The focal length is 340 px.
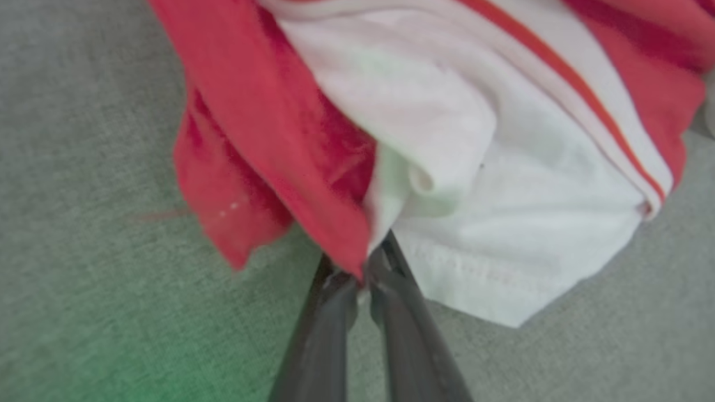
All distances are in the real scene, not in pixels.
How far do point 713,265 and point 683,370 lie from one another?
48 millimetres

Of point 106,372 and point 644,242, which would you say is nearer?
point 106,372

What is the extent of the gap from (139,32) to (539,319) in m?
0.14

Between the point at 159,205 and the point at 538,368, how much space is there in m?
0.12

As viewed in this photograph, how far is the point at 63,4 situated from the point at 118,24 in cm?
1.5

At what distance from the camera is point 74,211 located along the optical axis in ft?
0.26

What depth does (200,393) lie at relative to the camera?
8.3cm

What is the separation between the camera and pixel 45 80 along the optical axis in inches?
3.11

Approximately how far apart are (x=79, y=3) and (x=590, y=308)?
0.18 meters

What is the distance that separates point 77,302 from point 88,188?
0.03 meters

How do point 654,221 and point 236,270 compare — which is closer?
point 236,270

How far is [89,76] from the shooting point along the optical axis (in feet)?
0.27

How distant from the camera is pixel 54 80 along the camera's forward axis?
0.08 m

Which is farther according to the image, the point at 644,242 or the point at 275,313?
the point at 644,242

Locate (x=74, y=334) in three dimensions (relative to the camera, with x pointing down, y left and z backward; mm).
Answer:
(30, 63, -77)

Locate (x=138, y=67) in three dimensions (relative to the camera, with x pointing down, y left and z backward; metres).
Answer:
(-0.034, 0.056, -0.084)

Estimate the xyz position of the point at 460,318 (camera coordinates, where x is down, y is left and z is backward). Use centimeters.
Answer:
(3.5, -3.1, -10.3)

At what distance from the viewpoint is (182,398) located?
82 millimetres

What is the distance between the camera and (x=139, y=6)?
0.281 ft

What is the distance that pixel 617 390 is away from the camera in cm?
12.2

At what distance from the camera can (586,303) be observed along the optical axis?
0.385 feet
